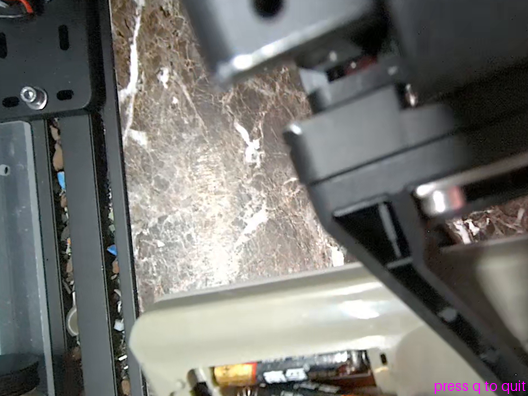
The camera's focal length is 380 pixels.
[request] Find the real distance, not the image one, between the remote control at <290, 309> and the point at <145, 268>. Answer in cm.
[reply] 20.1 centimeters.
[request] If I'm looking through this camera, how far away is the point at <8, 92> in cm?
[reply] 29.7 centimeters.
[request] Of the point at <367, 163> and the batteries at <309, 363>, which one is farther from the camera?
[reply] The batteries at <309, 363>.
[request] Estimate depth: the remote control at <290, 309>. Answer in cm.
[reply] 9.6 centimeters.
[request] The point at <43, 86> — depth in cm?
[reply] 29.2 centimeters.
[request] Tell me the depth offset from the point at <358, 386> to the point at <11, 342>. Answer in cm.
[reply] 19.9 centimeters.
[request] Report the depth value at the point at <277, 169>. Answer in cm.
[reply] 26.1 centimeters.
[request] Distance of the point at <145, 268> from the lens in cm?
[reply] 27.9 centimeters.
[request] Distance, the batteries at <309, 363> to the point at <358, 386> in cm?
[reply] 1.4 centimeters.
